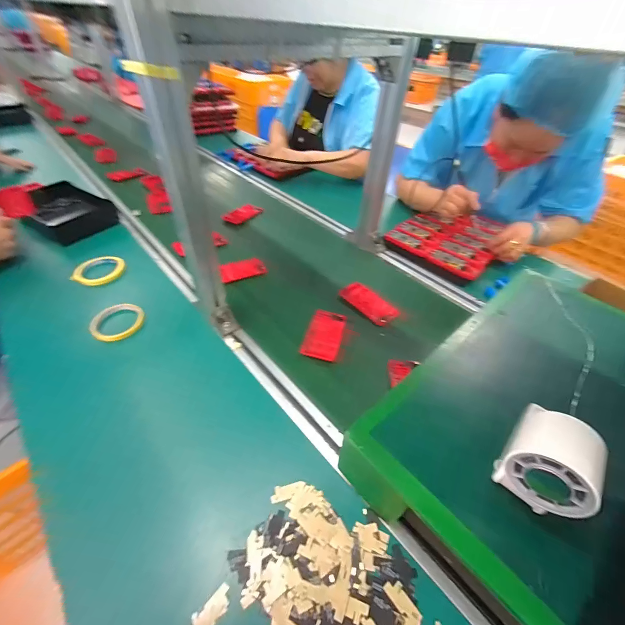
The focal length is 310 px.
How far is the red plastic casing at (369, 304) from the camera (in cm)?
65.6
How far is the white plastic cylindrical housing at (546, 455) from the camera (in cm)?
26.6
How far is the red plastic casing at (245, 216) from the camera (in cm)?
91.1
